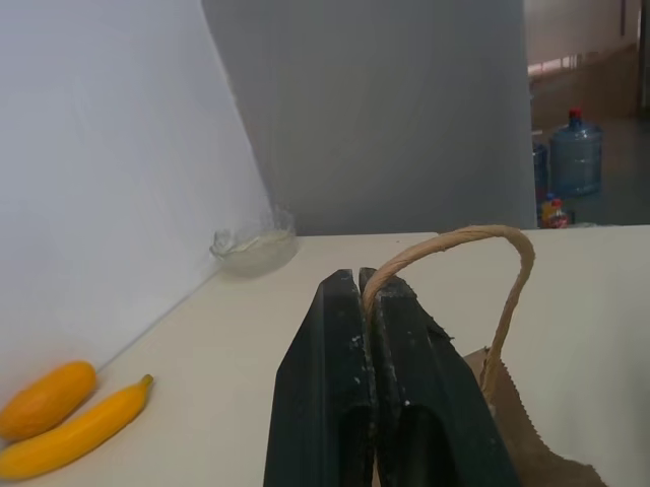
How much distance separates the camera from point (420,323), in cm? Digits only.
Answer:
7
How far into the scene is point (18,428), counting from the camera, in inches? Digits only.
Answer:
19
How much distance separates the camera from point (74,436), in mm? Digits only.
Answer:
439
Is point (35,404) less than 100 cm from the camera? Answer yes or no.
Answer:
Yes
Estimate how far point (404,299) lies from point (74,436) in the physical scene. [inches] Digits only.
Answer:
20
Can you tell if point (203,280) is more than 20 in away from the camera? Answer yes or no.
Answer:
Yes
